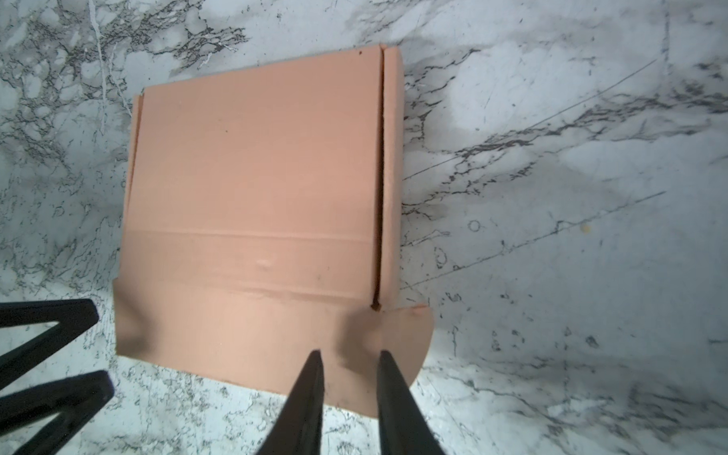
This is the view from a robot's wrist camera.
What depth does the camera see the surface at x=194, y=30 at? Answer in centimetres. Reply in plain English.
From the lens, the surface at x=194, y=30 is about 20.0 cm away.
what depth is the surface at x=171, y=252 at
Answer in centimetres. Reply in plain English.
The surface at x=171, y=252 has a depth from the camera of 12.1 cm.
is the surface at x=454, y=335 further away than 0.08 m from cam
yes
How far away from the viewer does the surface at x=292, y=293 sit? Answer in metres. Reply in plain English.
The distance between the lens and the surface at x=292, y=293 is 0.103 m.
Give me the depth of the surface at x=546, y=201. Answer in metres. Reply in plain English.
From where the picture was taken, the surface at x=546, y=201 is about 0.134 m away.
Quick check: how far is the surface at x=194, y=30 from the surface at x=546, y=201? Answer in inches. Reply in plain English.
A string stretched from the surface at x=194, y=30 to the surface at x=546, y=201 would measure 10.5 in.
